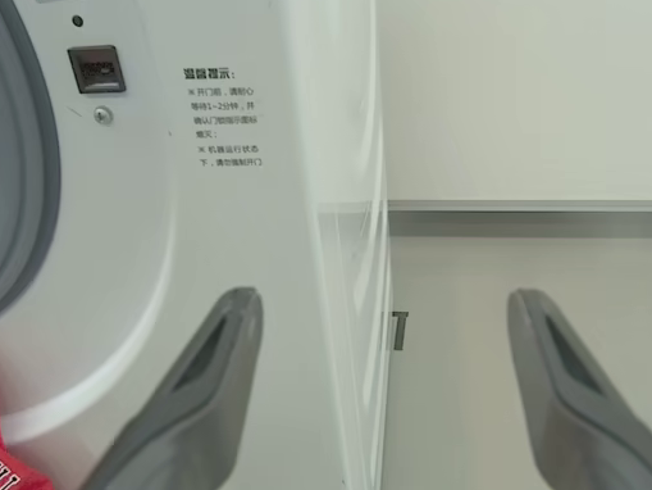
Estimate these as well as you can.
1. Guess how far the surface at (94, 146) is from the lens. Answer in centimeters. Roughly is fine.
31 centimeters
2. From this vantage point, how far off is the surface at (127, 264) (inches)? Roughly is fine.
13 inches
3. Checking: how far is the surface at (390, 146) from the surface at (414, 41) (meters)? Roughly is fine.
0.15 meters
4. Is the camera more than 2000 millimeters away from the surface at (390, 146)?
no
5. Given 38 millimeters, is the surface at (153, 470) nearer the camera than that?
no
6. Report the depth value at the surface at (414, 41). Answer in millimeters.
853 millimeters
